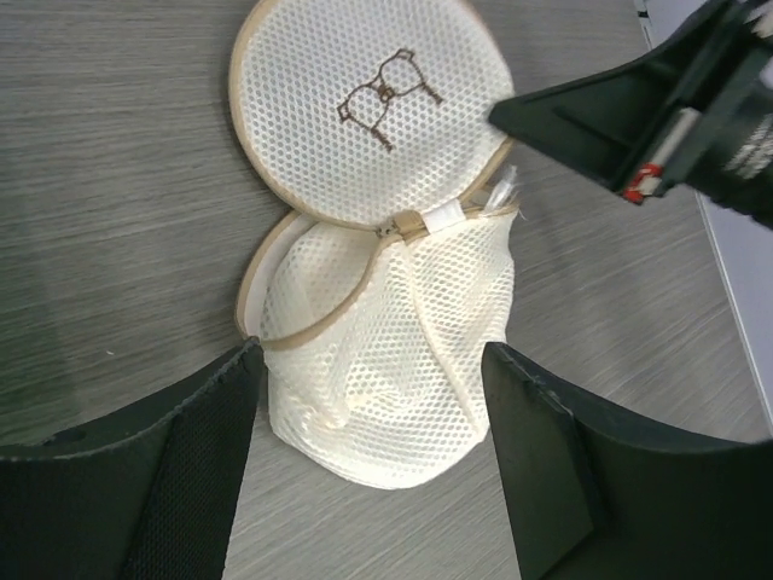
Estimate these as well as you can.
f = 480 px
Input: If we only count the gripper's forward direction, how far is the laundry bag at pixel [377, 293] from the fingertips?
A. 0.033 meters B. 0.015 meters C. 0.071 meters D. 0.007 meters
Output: C.
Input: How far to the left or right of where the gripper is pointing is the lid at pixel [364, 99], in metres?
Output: Left: 0.008 meters
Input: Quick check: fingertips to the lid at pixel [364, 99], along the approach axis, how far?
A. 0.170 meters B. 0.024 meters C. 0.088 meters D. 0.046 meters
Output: A.
